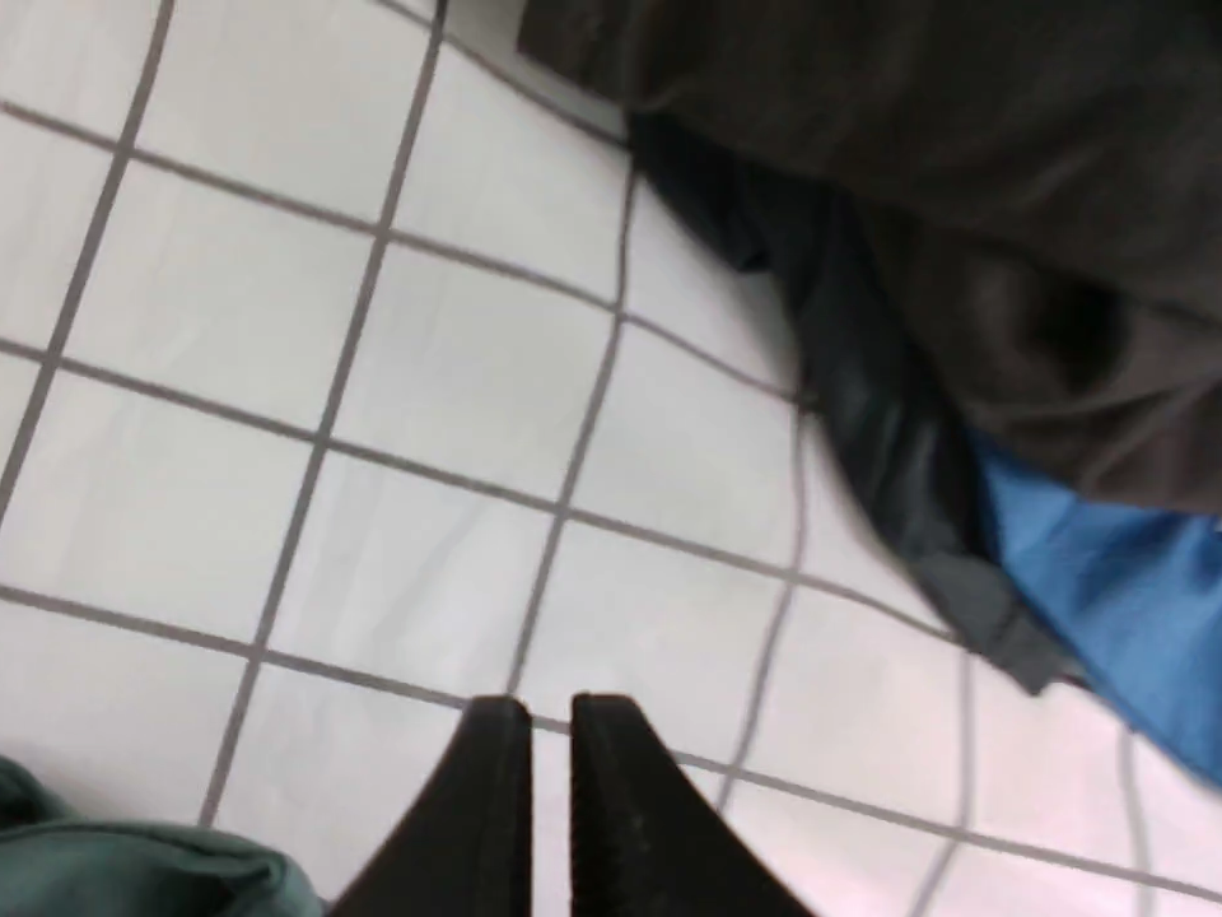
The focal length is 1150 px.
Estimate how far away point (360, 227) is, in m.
0.208
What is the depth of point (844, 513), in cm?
23.1
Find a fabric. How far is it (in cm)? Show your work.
Location: (778, 224)
Edge pixels: (720, 148), (1061, 670)
Size in pixels = sqrt((1061 - 720)^2 + (670 - 148)^2) = 624 px
Actual size: about 12.7 cm
Depth = focal length * actual size / size in pixels = 1150 * 12.7 / 624 = 23.4 cm
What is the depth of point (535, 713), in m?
0.206
